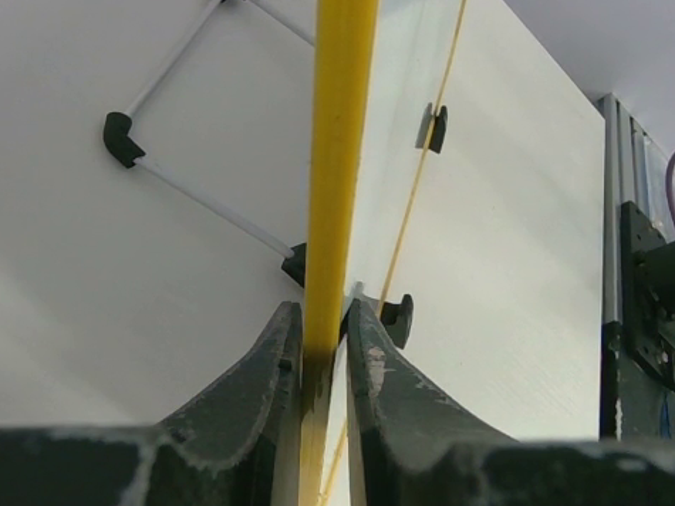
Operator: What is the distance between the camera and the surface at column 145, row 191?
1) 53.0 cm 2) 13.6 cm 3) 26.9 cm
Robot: 3) 26.9 cm
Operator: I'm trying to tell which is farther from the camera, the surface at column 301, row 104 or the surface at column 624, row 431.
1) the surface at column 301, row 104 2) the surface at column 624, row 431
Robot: 2) the surface at column 624, row 431
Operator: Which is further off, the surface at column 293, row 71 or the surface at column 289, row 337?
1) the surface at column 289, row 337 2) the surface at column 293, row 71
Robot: 2) the surface at column 293, row 71
